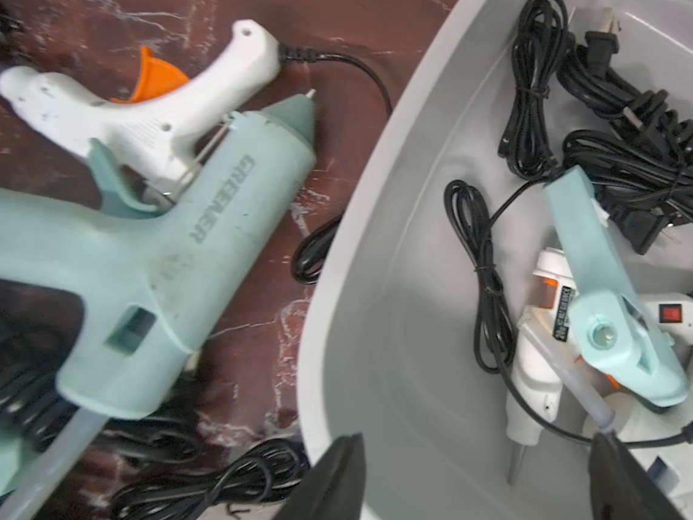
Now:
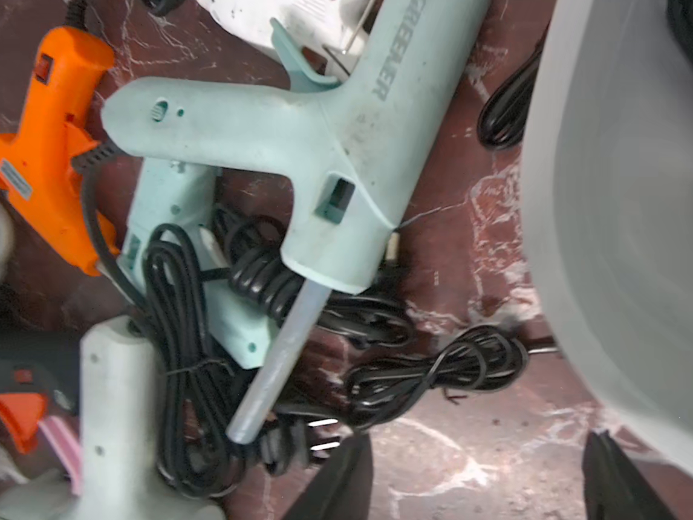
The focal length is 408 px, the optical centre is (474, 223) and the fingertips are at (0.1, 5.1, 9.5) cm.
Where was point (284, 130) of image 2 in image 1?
[85, 255]
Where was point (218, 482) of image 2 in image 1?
out of view
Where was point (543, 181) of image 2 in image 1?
[322, 324]
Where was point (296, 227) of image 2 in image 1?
[81, 354]
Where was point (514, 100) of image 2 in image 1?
[325, 245]
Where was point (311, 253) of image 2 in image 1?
[95, 383]
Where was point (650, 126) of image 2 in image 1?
[429, 275]
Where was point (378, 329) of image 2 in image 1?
[162, 447]
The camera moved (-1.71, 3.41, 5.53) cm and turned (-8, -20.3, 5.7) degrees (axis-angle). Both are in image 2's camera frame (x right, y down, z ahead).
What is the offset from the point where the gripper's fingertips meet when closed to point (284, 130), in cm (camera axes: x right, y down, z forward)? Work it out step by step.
Match in image 1: (85, 255)
Lens distortion: small, but non-square pixels can throw off triangulation
Estimated depth ≈ 17.1 cm
Right of the camera ≈ -7.9 cm
Down from the camera ≈ -3.6 cm
Offset = (right, down, depth) − fingertips = (-7.9, -3.6, 17.1) − (0.1, 5.1, 9.5) = (-8.0, -8.7, 7.6) cm
Between the fingers? no
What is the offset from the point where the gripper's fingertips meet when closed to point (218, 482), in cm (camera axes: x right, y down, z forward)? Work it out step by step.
Match in image 1: out of view, so can't triangulate
Estimated depth ≈ 18.8 cm
Right of the camera ≈ -11.8 cm
Down from the camera ≈ 11.1 cm
Offset = (right, down, depth) − fingertips = (-11.8, 11.1, 18.8) − (0.1, 5.1, 9.5) = (-11.9, 6.0, 9.3) cm
Between the fingers? no
